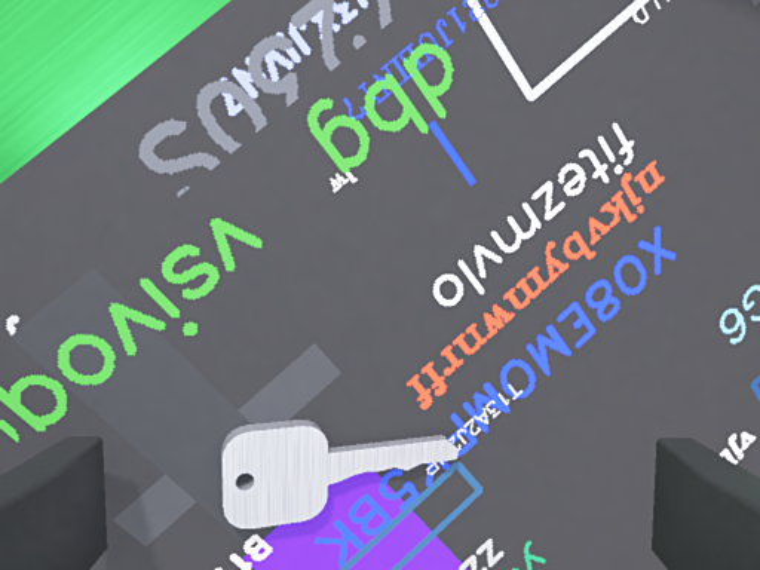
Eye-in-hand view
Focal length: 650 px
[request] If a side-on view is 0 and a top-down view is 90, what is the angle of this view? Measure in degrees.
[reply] 69
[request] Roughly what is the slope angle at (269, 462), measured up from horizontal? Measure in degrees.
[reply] 0
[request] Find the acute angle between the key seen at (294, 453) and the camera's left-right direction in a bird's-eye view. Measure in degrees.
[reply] 2
